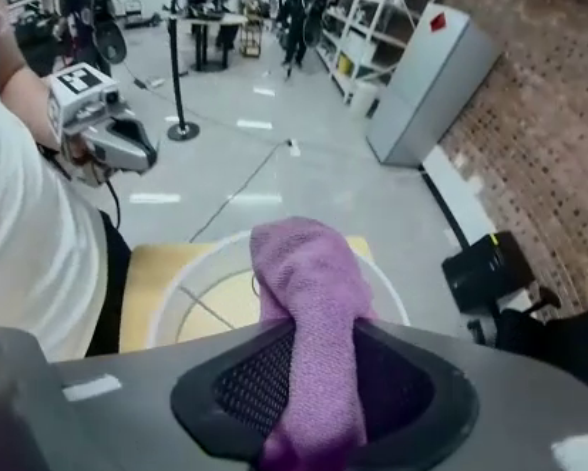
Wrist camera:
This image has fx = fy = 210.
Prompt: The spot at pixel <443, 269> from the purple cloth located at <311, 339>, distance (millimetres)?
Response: 1786 millimetres

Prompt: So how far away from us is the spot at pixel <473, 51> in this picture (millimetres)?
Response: 910 millimetres

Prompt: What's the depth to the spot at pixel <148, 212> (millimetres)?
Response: 1308 millimetres

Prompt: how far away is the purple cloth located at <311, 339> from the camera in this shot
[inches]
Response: 3.7 inches

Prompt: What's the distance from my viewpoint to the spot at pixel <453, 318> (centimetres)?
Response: 125.7 centimetres

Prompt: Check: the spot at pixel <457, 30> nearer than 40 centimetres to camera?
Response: No

